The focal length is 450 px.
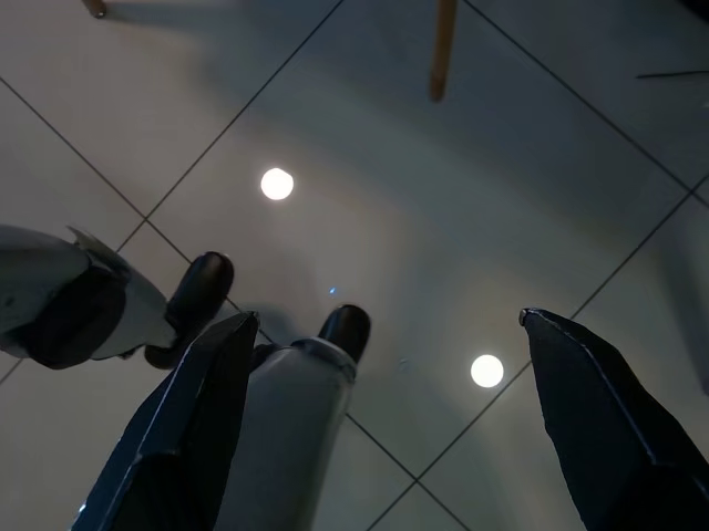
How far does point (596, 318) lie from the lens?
64.4 centimetres

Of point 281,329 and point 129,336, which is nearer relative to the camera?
point 129,336

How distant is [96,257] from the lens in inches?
15.03

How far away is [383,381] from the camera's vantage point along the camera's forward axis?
654mm

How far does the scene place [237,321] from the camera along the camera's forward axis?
103mm

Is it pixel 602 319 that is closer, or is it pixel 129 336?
pixel 129 336

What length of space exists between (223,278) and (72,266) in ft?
1.10

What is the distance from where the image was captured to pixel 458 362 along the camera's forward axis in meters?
0.65

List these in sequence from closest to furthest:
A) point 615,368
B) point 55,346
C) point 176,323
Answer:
point 615,368 → point 55,346 → point 176,323

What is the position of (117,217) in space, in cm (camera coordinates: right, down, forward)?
(-37.4, -6.8, 70.4)

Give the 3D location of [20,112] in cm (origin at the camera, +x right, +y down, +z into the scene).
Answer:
(-54.7, -24.3, 72.9)

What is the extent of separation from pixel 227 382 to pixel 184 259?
65.5 cm

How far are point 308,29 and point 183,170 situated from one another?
306 mm

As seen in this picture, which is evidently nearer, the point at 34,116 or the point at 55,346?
the point at 55,346

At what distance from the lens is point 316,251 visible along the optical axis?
26.76 inches

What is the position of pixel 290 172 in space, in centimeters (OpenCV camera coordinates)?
(-9.9, -13.8, 69.8)

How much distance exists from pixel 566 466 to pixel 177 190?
2.334 ft

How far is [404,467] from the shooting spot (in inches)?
25.34

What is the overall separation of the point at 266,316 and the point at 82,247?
0.33m

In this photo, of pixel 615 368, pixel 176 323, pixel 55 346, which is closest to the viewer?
pixel 615 368

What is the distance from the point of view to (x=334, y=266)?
0.68m

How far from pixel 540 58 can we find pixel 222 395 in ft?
2.53

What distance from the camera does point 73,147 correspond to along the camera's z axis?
721 mm
